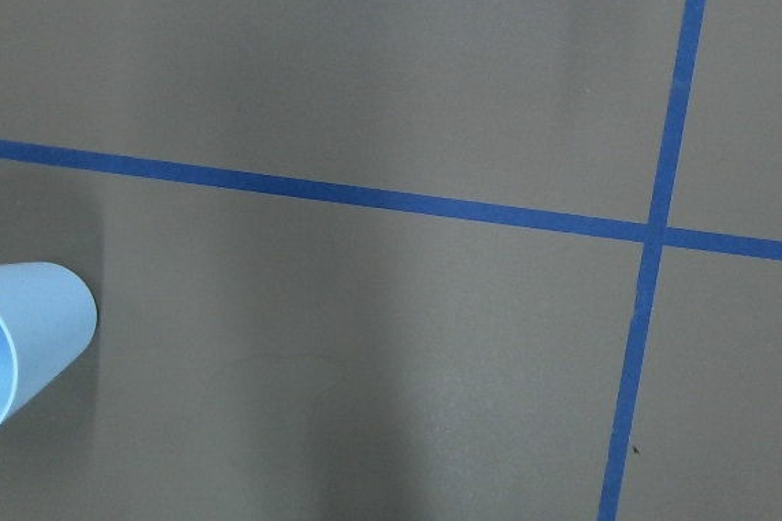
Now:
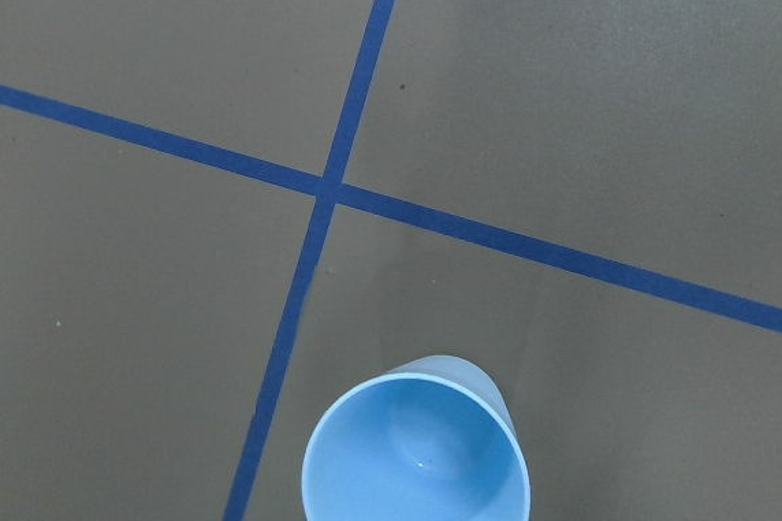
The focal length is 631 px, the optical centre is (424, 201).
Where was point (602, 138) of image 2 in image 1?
[131, 59]
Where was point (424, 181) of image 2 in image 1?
out of view
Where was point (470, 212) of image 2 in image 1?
[37, 138]
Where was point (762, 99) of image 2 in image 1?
[251, 7]
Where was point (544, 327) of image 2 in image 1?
[115, 225]
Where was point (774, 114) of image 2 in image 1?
[263, 19]
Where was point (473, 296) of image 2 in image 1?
[53, 209]
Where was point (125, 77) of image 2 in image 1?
out of view
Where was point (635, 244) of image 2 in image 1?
[173, 144]
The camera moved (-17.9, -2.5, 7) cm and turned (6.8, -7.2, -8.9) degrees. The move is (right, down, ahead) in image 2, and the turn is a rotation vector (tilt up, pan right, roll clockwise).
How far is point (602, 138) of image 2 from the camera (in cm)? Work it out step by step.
In image 1: (131, 59)
Lens distortion: small
Corrected for the turn = (131, 59) rotated by (-6.8, 7.2, 8.9) degrees = (245, 106)
Parallax in x = 245 - 602 = -357 px
Pixels from centre = 245 - 424 = -179 px
Depth = (focal length * move right - pixels from centre * move ahead) / parallax = (631 * (-17.9) - (-179) * 7) / (-357) = (-11294.9 - (-1253)) / (-357) = -10041.9 / (-357) = 28.1 cm
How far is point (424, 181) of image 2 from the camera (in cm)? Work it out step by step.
In image 1: out of view, so can't triangulate
Estimated depth ~ 29.5 cm
